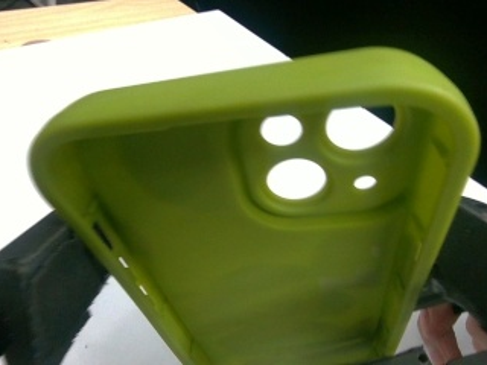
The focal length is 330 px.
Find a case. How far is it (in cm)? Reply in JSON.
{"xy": [261, 251], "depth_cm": 8.3}
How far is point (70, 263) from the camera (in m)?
0.070
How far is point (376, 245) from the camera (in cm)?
8.1
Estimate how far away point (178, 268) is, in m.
0.087
